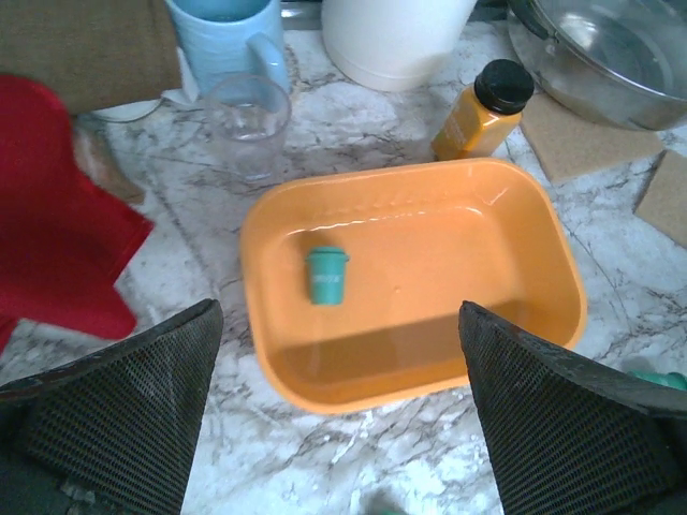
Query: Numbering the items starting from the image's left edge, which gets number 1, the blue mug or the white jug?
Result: the blue mug
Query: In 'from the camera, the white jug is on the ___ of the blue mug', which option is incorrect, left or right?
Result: left
